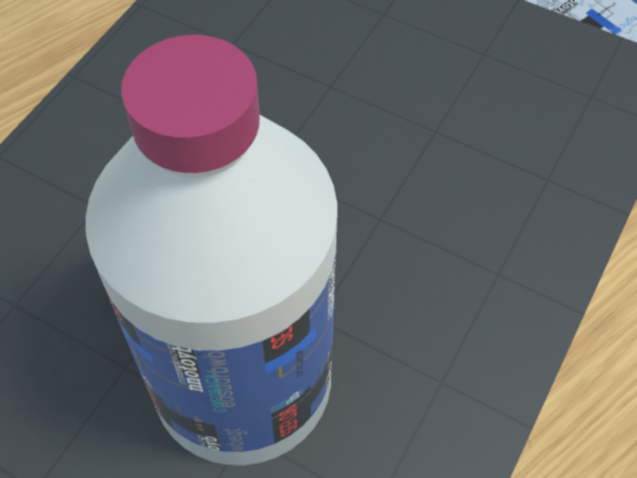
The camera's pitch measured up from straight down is 32 deg.
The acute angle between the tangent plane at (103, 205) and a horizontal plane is 58 deg.
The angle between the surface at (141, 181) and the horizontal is 57 deg.
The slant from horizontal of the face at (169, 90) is 0 deg.
